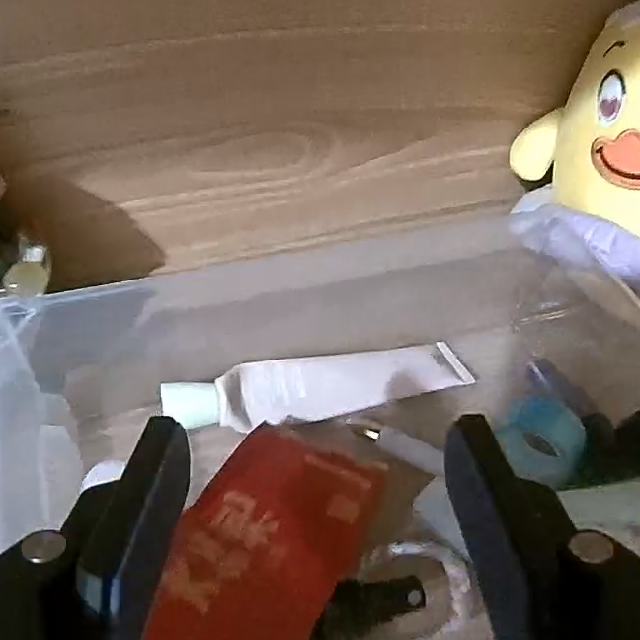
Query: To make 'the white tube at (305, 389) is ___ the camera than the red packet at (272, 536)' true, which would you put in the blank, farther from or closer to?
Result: Farther from.
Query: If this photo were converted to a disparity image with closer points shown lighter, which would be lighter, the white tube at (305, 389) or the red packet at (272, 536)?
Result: The red packet.
